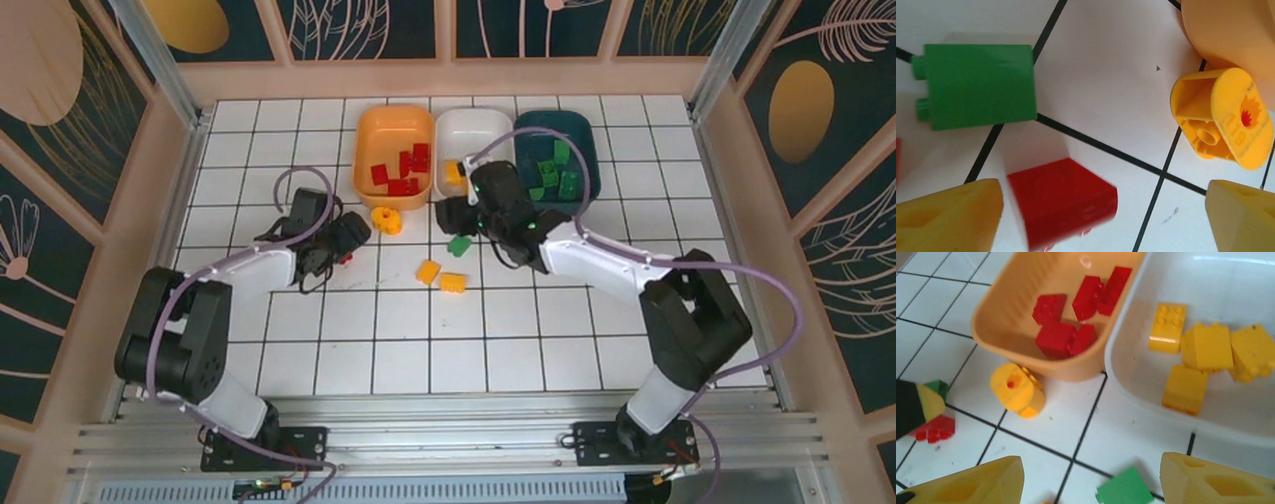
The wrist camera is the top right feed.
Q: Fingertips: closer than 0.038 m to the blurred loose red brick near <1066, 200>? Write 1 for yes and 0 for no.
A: 1
